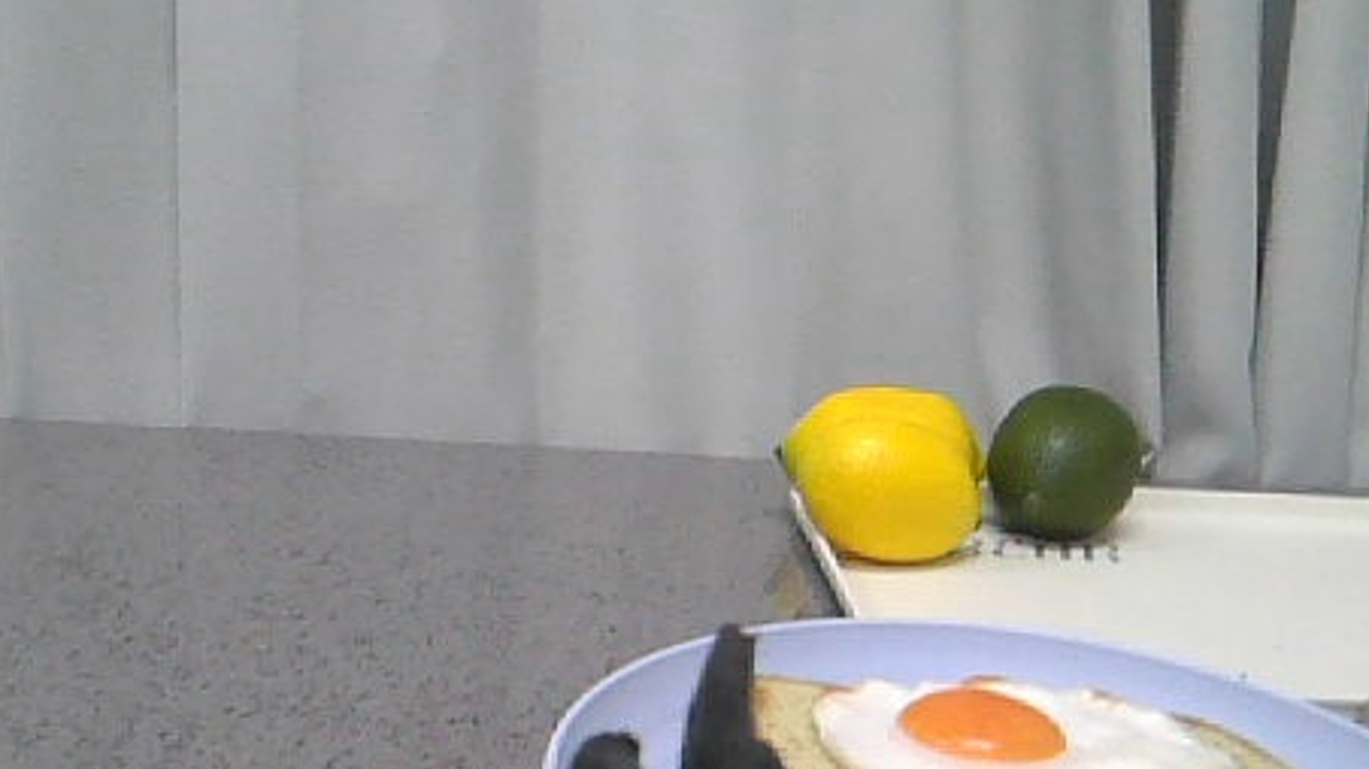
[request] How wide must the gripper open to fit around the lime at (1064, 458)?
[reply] 64 millimeters.
